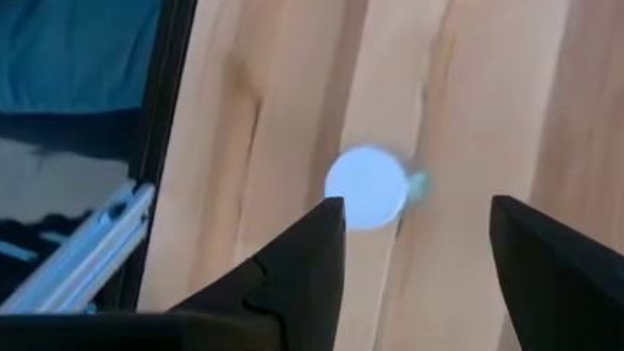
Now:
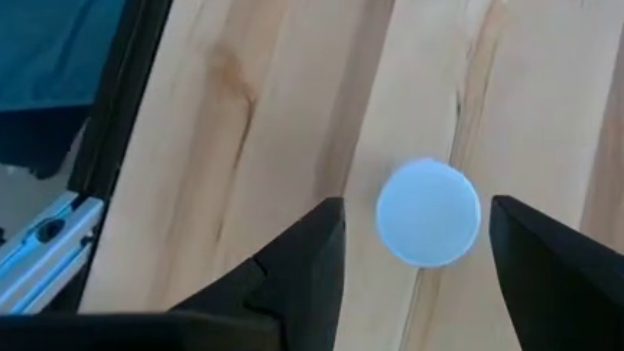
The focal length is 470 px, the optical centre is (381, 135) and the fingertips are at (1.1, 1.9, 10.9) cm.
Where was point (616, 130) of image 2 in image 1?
[561, 107]
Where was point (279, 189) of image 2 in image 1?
[283, 175]
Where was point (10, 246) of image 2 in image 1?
[89, 223]
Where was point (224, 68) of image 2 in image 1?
[236, 74]
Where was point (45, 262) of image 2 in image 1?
[113, 235]
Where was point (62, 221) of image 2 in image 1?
[125, 203]
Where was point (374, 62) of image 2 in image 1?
[353, 61]
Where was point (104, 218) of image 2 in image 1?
[156, 199]
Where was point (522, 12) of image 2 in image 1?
[477, 5]
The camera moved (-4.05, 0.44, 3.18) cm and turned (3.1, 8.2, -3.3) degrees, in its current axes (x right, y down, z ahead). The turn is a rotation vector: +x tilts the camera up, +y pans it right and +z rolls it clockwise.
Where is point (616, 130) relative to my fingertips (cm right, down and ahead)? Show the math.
Same point in image 1: (561, 107)
Lens distortion: small
Without the rotation = (561, 107) rotated by (-3.1, -8.2, 3.3) degrees = (488, 141)
Shift in x = 488 − 616 = -128 px
Pixels from centre = 488 − 381 = 107 px
Depth = (focal length × move right − pixels from centre × move ahead) / shift = (470 × (-4.05) − 107 × 3.18) / (-128) = (-1903.5 − 340.26) / (-128) = -2243.76 / (-128) = 17.5 cm
Right of the camera = (x − centre x) × depth / focal length = (616 − 381) × 17.5 / 470 = 8.8 cm
Down from the camera = (y − centre y) × depth / focal length = (130 − 135) × 17.5 / 470 = -0.2 cm
Offset = (right, down, depth) − fingertips = (8.8, -0.2, 17.5) − (1.1, 1.9, 10.9) = (7.7, -2.1, 6.6) cm
Is that point where the fingertips would close? no
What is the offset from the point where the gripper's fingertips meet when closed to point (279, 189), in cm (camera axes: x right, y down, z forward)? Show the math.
Same point in image 1: (283, 175)
Lens distortion: small
Without the rotation = (283, 175) rotated by (-3.1, -8.2, 3.3) degrees = (206, 195)
Shift in x = 206 − 279 = -73 px
Pixels from centre = 206 − 381 = -175 px
Depth = (focal length × move right − pixels from centre × move ahead) / shift = (470 × (-4.05) − (-175) × 3.18) / (-73) = (-1903.5 − (-556.5)) / (-73) = -1347 / (-73) = 18.5 cm
Right of the camera = (x − centre x) × depth / focal length = (279 − 381) × 18.5 / 470 = -4.0 cm
Down from the camera = (y − centre y) × depth / focal length = (189 − 135) × 18.5 / 470 = 2.1 cm
Offset = (right, down, depth) − fingertips = (-4.0, 2.1, 18.5) − (1.1, 1.9, 10.9) = (-5.1, 0.2, 7.6) cm
Is that point where the fingertips would close? no
